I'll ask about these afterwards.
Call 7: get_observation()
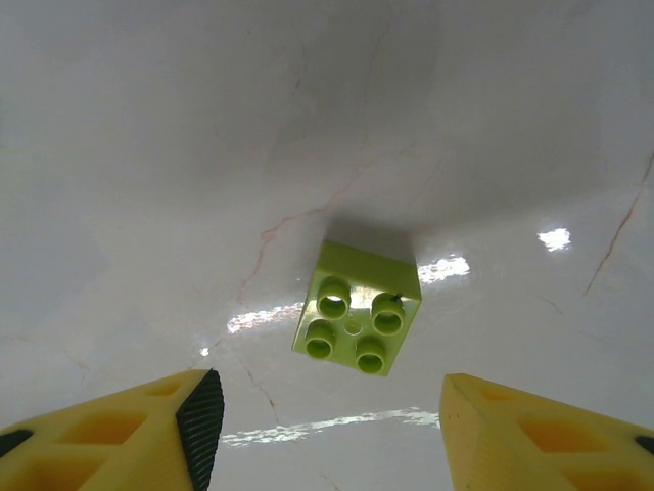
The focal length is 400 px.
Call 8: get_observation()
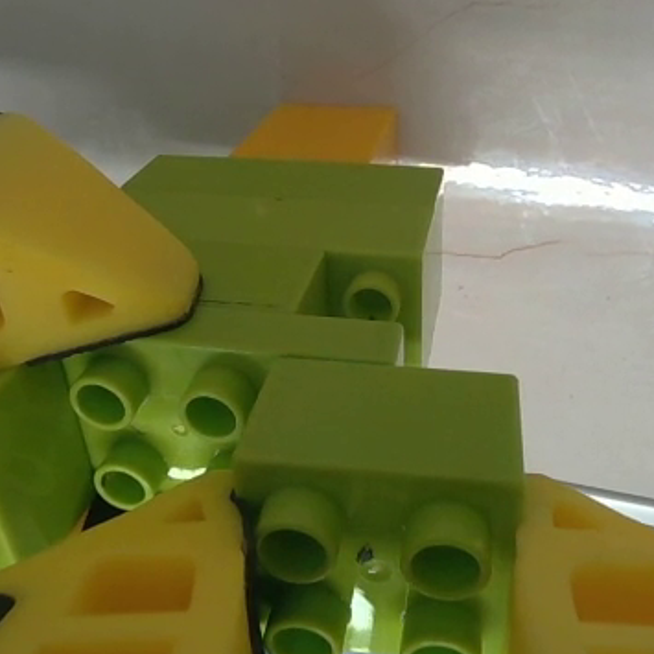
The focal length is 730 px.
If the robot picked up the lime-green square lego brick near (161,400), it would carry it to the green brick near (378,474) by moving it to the right in the frame.
